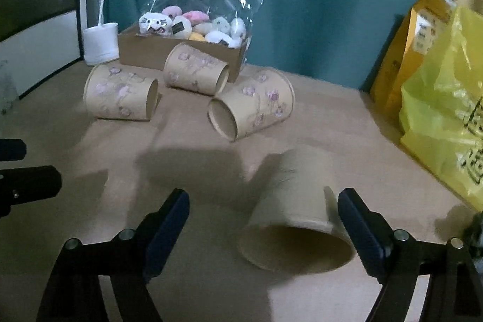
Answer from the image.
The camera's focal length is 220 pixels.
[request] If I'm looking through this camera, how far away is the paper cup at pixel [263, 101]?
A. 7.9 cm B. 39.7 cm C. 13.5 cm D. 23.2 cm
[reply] D
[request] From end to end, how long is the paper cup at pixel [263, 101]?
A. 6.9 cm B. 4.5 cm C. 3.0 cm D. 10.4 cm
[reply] D
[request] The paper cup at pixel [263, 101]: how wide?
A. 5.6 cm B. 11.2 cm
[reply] A
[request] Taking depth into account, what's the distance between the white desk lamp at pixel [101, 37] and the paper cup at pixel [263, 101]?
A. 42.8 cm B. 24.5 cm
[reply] A
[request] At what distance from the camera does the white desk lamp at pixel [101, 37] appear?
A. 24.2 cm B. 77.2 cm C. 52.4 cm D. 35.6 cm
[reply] D
